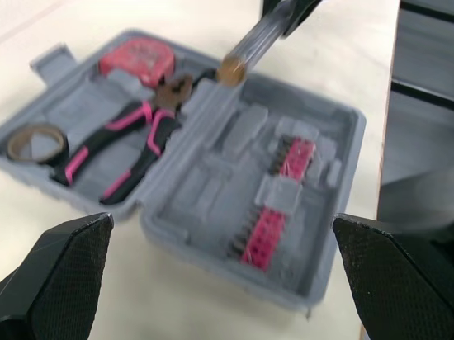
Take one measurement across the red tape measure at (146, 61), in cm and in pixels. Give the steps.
Actual size ≈ 6.1 cm
Edges: (110, 52), (173, 68)
Size in pixels = √((173 − 110)² + (68 − 52)²) = 65 px
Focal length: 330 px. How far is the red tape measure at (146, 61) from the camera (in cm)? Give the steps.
Depth = focal length × actual size / size in pixels = 330 × 6.1 / 65 = 31.0 cm
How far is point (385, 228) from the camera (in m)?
0.084
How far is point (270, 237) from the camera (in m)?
0.208
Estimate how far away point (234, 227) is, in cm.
22.0
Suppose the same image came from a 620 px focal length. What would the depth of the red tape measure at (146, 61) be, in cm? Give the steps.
Depth = focal length × actual size / size in pixels = 620 × 6.1 / 65 = 58.2 cm
